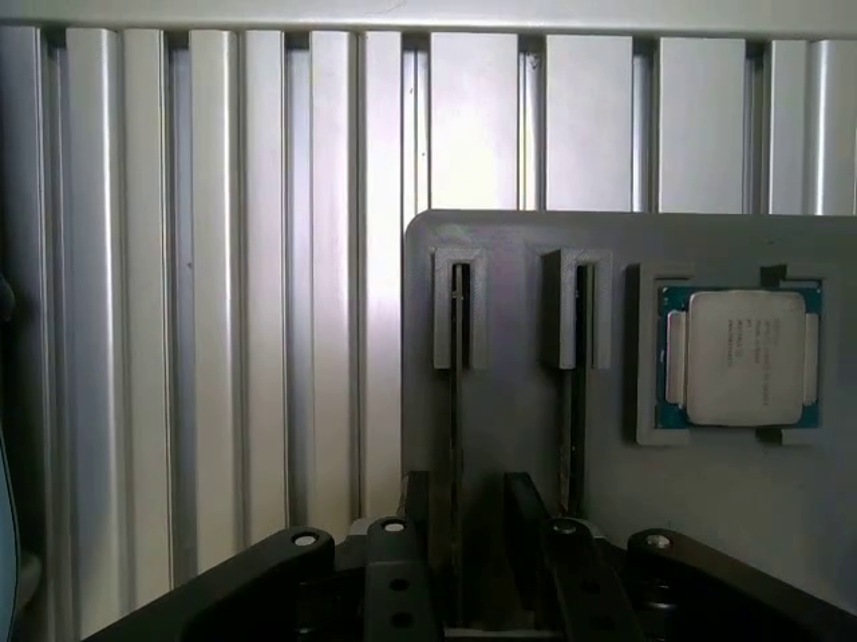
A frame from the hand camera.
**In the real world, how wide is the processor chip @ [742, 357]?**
5.0 centimetres

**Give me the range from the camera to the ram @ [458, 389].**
16.2 centimetres

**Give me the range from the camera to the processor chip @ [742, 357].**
16.2 centimetres

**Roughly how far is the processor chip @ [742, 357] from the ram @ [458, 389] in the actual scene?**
8.9 centimetres

